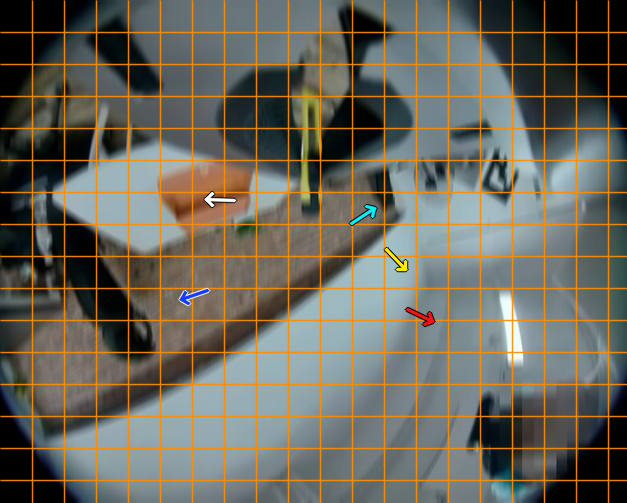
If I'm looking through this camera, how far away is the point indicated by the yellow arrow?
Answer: 82.3 inches.
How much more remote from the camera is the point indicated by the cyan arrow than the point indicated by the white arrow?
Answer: Around 66.8 inches, I think.
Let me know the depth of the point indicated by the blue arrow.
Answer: The point indicated by the blue arrow sits about 26.4 inches away.
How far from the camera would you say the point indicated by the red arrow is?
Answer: That's 77.8 inches.
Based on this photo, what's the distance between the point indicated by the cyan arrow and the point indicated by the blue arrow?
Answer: Roughly 95.0 inches.
